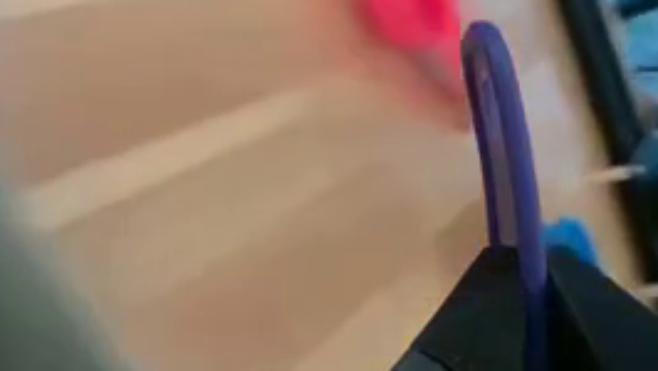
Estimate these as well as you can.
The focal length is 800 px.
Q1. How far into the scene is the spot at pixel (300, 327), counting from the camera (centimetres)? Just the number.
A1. 30.8

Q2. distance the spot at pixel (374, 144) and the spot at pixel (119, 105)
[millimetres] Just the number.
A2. 143

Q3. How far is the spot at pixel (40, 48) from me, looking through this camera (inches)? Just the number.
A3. 9.5

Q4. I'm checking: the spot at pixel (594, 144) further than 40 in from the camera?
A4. No.

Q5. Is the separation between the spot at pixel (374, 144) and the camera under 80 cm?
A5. Yes.

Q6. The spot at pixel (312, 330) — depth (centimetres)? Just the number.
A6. 31.3

